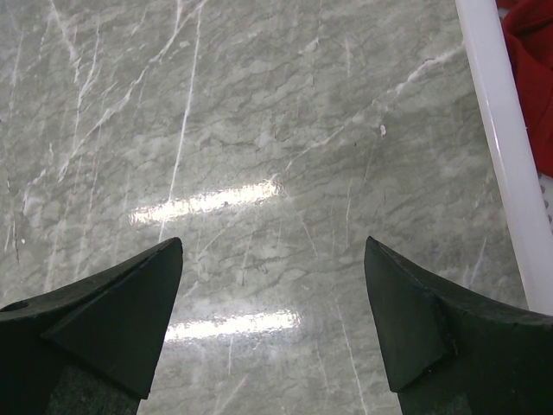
[INFO] camera-to-marble table at column 259, row 130 distance: 26 cm.
[INFO] far object the point at column 133, row 336 vs the bunched red cloth at column 531, row 70: The bunched red cloth at column 531, row 70.
[INFO] the point at column 500, row 248 range from camera: 22 cm.
[INFO] distance from camera to the point at column 458, row 328: 7 cm.
[INFO] farther one between the point at column 393, row 50 and the point at column 132, row 167: The point at column 132, row 167.
[INFO] distance camera to the point at column 418, row 135: 24 cm.
